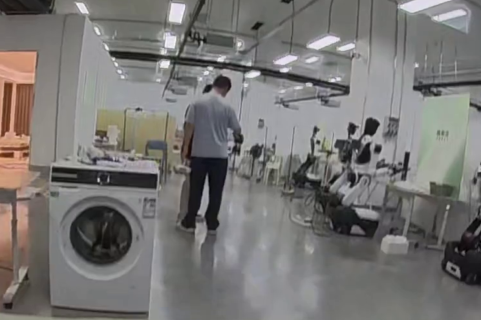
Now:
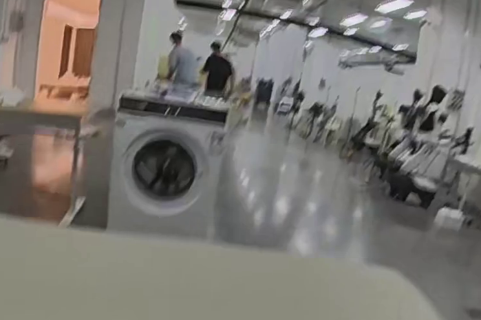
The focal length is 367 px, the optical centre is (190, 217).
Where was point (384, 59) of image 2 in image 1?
[320, 93]
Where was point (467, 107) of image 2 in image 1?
[402, 133]
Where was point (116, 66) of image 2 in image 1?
[55, 123]
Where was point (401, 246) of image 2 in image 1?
[350, 279]
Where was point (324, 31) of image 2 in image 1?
[259, 73]
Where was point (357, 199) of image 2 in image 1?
[304, 236]
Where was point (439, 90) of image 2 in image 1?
[372, 121]
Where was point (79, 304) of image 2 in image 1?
out of view
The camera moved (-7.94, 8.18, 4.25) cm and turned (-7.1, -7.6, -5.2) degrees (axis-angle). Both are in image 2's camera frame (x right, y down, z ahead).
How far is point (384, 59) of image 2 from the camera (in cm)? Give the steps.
Same point in image 1: (320, 93)
Lens distortion: too large to triangulate
Estimated depth ≈ 682.6 cm
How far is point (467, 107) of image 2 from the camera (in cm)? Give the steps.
Same point in image 1: (402, 133)
Lens distortion: too large to triangulate
Estimated depth ≈ 536.7 cm
